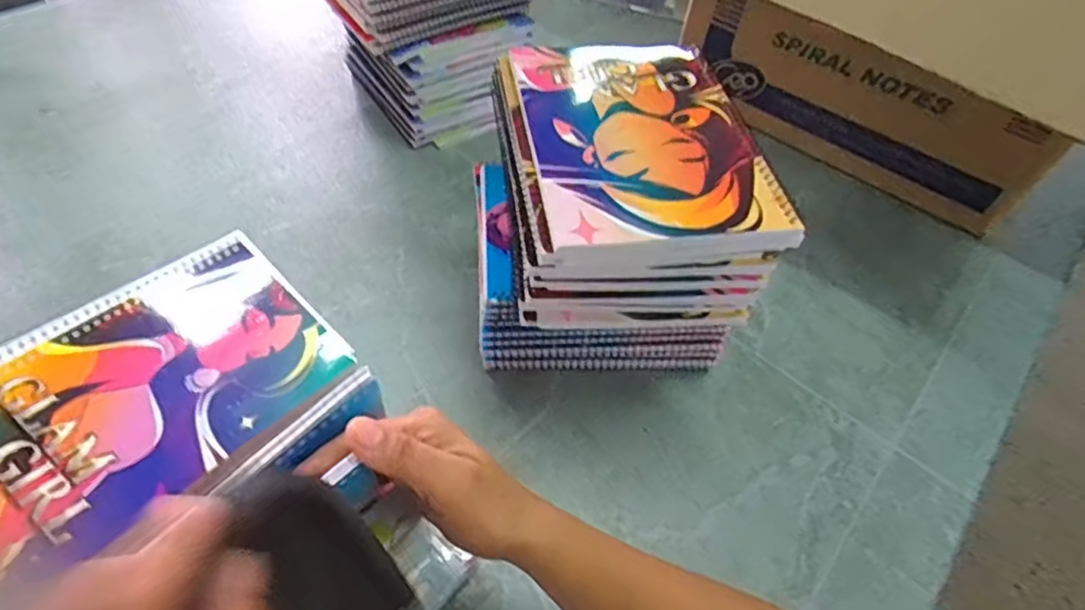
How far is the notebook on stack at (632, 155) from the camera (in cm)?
38.6
